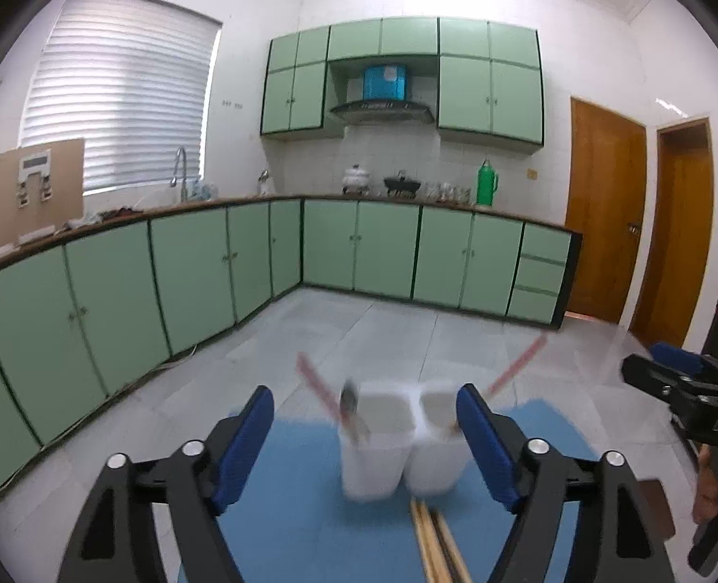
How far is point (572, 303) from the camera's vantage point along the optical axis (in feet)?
7.154

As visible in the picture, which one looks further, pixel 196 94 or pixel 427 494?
pixel 196 94

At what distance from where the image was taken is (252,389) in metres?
1.192

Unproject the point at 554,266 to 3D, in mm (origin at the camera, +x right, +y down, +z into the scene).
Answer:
(1364, -196, 1709)

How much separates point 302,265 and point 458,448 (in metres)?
2.307

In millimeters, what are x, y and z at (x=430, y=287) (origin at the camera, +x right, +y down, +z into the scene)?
(524, -29, 2109)

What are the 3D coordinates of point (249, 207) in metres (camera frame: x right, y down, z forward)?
(-0.669, -0.521, 1.663)

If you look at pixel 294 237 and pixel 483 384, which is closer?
pixel 483 384

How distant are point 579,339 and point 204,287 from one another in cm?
254.4

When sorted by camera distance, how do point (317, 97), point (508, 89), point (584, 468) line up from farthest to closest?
point (317, 97), point (508, 89), point (584, 468)

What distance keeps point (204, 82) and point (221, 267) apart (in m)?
1.501

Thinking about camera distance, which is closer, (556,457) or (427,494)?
(556,457)

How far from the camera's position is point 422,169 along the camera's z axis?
2.349 meters

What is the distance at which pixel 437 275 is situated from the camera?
2062 mm

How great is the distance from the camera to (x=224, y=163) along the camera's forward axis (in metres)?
2.007

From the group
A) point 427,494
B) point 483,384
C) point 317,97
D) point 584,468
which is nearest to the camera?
point 584,468

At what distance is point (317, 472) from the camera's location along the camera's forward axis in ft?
1.020

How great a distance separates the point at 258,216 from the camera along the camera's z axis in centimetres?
177.4

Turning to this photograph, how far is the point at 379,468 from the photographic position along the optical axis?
0.238 m

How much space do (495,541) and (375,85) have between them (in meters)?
2.636

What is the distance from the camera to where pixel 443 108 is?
1.739 m

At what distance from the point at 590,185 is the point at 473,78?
4.401 ft

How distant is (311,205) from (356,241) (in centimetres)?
47.4
